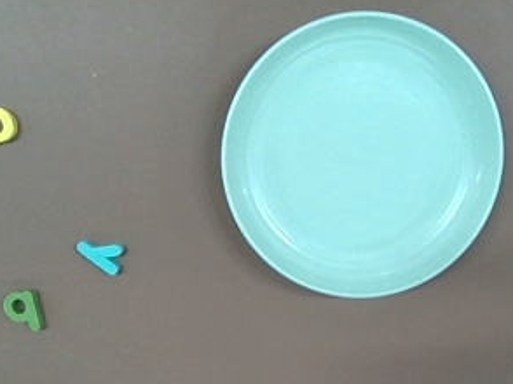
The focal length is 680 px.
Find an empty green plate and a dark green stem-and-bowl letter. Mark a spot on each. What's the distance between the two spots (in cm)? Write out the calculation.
Empty green plate: pixel (362, 154), depth ≈ 49.3 cm
Dark green stem-and-bowl letter: pixel (25, 308), depth ≈ 52.0 cm
Offset across the image ≈ 28.1 cm
Depth offset = 52.0 − 49.3 = 2.7 cm
Straight-line distance = √(offset across the image² + depth offset²) = √(28.1² + 2.7²) = 28.2 cm
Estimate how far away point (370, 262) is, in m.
0.509
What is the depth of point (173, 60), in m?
0.477
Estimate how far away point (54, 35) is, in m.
0.470
